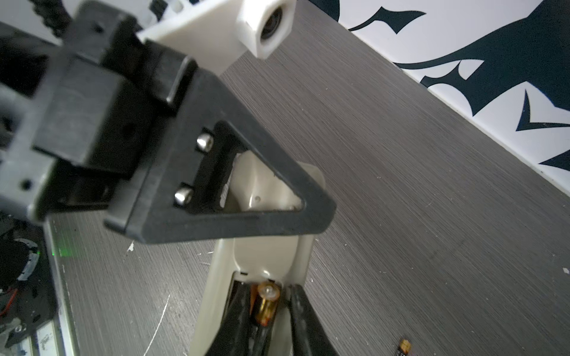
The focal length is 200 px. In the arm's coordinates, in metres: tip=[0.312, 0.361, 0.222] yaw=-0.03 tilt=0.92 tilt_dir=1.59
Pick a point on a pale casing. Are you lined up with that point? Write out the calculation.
Pale casing: at (277, 252)
Spot straight below the gripper: (269, 294)
Offset right in the picture ≈ 0.004 m
Offset up in the picture ≈ 0.016 m
Picture right, in the arm's axes = (cos(yaw), sin(yaw)) = (cos(-0.03), sin(-0.03)) = (1.000, -0.030)
Picture up, in the arm's axes = (-sin(yaw), cos(yaw)) = (0.030, 1.000)
Move = offset right × picture right + offset up × picture up = 0.004 × (1.000, -0.030) + 0.016 × (0.030, 1.000) = (0.004, 0.016) m
New position = tip + move = (0.312, 0.361) + (0.004, 0.016) = (0.316, 0.377) m
Distance to move = √(0.004² + 0.016²) = 0.016 m
Lined up (within 0.02 m)? 0.016 < 0.02, so yes
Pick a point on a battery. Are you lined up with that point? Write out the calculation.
Battery: at (265, 305)
Spot straight below the gripper: (269, 294)
Offset right in the picture ≈ -0.002 m
Offset up in the picture ≈ -0.004 m
Picture right, in the arm's axes = (cos(yaw), sin(yaw)) = (cos(-0.03), sin(-0.03)) = (1.000, -0.030)
Picture up, in the arm's axes = (-sin(yaw), cos(yaw)) = (0.030, 1.000)
Move = offset right × picture right + offset up × picture up = -0.002 × (1.000, -0.030) + (-0.004) × (0.030, 1.000) = (-0.002, -0.004) m
New position = tip + move = (0.312, 0.361) + (-0.002, -0.004) = (0.310, 0.357) m
Distance to move = √((-0.002)² + (-0.004)²) = 0.004 m
Lined up (within 0.02 m)? 0.004 < 0.02, so yes
